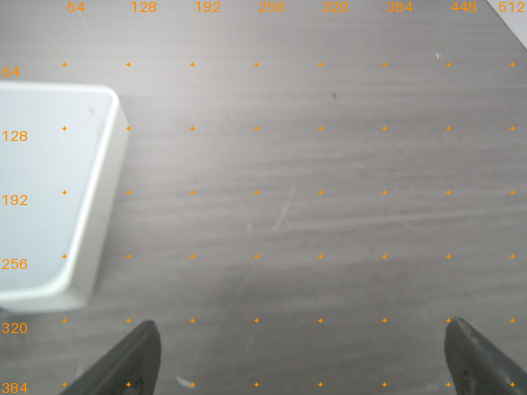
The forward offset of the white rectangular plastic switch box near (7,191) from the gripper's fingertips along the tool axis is two inches.
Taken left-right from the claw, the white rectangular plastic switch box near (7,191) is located five inches left.
